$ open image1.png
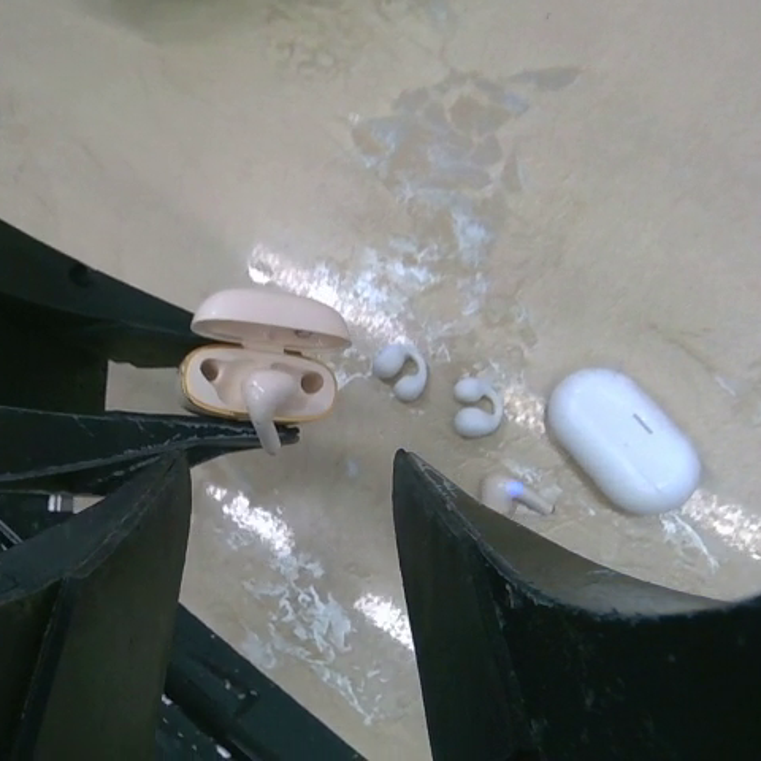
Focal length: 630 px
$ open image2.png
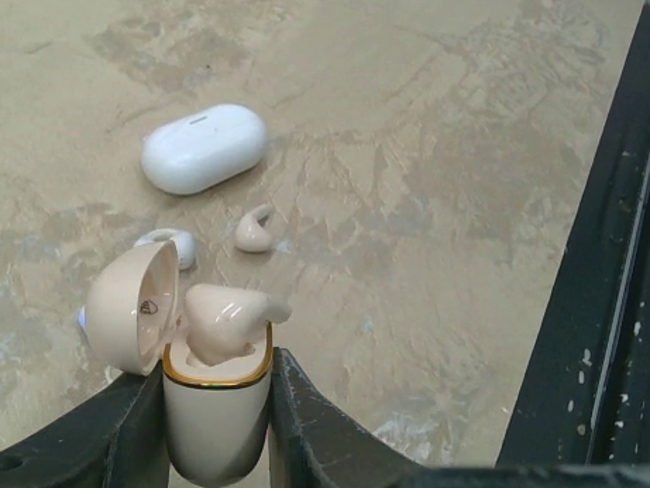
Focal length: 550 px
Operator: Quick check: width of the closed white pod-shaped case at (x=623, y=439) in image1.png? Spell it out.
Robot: Four centimetres.
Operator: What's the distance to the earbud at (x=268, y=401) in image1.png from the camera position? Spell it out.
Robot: Twenty centimetres.
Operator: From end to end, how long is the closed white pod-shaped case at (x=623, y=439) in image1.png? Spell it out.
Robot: Seven centimetres.
